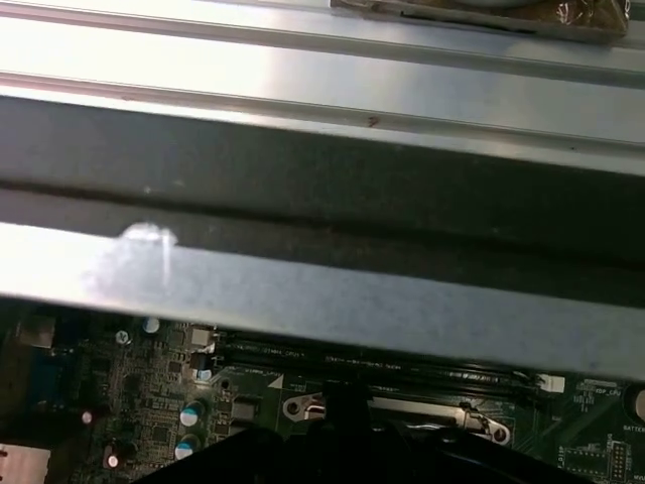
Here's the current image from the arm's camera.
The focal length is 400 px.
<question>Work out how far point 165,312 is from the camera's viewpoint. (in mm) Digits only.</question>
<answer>37</answer>
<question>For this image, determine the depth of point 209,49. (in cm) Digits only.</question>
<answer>21.4</answer>
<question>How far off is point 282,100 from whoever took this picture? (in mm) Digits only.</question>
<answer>213</answer>
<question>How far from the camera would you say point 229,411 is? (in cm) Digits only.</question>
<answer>18.3</answer>
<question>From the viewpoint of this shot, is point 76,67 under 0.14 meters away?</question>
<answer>no</answer>
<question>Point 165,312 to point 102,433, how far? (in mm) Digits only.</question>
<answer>188</answer>
